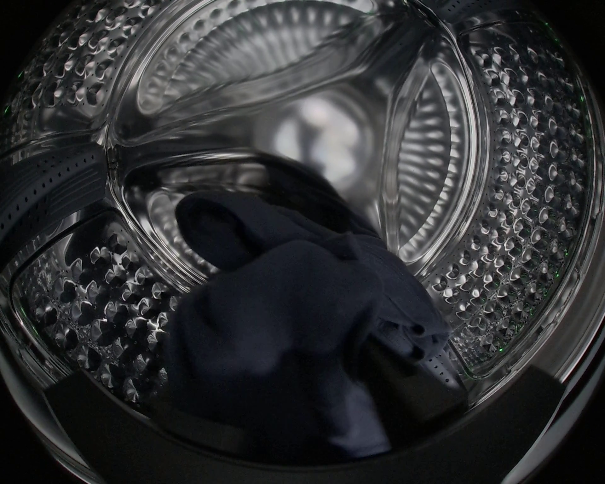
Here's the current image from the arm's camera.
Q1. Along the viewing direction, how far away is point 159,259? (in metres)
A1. about 0.175 m

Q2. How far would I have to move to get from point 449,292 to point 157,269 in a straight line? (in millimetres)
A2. about 409 mm

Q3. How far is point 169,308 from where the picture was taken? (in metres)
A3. about 0.164 m

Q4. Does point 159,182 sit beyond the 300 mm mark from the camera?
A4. no

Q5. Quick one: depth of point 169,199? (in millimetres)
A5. about 150 mm

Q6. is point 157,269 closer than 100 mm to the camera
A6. no

